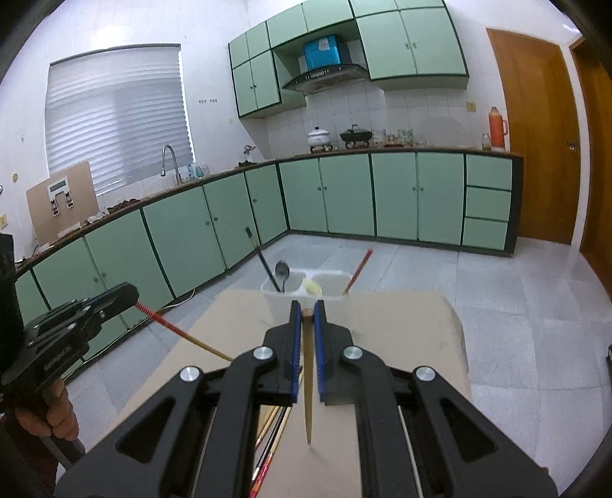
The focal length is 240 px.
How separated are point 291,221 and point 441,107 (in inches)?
73.69

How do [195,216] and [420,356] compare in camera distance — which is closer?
[420,356]

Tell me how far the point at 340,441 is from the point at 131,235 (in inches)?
59.66

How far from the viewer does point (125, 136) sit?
4.426 ft

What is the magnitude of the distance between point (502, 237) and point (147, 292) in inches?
100.07

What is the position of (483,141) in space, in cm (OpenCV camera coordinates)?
(126.9, -78.7, 119.9)

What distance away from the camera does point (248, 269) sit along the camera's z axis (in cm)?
186.0

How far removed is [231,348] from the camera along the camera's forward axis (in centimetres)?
42.8

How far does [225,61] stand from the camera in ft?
6.321

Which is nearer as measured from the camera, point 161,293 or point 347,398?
point 347,398

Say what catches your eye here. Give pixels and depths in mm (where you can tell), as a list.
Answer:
- dark chopstick (264,264)
- table (402,326): 414 mm

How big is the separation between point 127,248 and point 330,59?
87.45 inches

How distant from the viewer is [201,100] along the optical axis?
1860 millimetres

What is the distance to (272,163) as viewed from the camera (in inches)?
84.12

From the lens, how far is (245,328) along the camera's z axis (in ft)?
1.582

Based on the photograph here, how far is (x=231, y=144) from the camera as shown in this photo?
229.3 centimetres

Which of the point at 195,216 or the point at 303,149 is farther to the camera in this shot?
the point at 303,149

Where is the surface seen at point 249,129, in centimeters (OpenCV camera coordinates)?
(-67.5, -143.3, 245.6)
